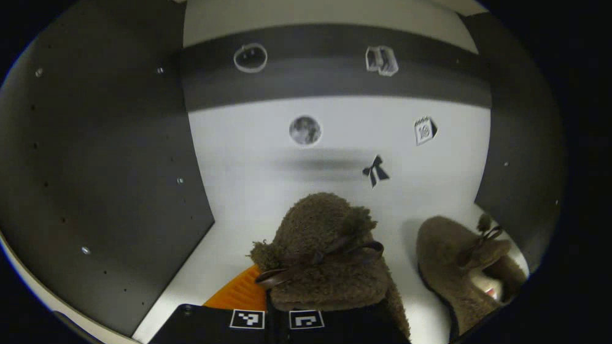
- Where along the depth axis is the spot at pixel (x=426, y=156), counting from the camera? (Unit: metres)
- 0.259 metres
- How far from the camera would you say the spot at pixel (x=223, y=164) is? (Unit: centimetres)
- 25.7 centimetres
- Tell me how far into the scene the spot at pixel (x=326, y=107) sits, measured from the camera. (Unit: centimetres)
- 23.0 centimetres
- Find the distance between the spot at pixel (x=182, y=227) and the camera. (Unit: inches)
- 8.3 inches
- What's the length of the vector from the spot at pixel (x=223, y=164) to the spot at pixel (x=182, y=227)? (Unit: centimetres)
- 11.6 centimetres
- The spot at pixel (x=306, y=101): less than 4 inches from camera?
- no
